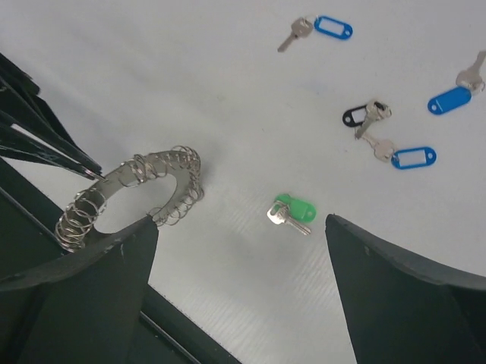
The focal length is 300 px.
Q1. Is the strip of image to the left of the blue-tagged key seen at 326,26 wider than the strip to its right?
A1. yes

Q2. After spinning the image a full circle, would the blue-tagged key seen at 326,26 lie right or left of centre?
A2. right

